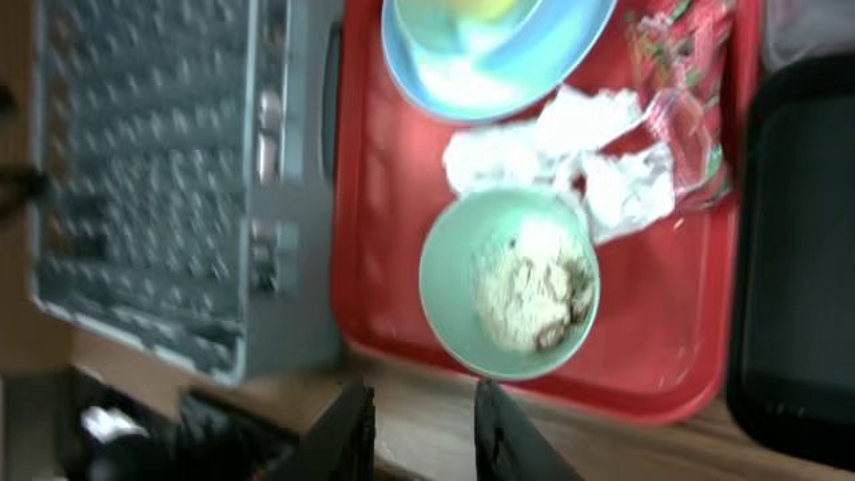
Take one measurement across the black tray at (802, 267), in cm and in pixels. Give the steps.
Real span ≈ 19.1 cm
Edge pixels: (790, 67), (790, 453)
Span in pixels = 453 − 67 = 386 px
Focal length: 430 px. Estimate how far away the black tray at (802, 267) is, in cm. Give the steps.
Distance from the camera = focal length × real span ÷ span in pixels = 430 × 19.1 ÷ 386 = 21.3 cm
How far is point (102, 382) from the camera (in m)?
0.678
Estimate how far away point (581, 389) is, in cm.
28.7
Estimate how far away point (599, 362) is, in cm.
28.4
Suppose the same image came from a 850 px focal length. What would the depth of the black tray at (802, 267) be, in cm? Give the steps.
Distance from the camera = focal length × real span ÷ span in pixels = 850 × 19.1 ÷ 386 = 42.1 cm
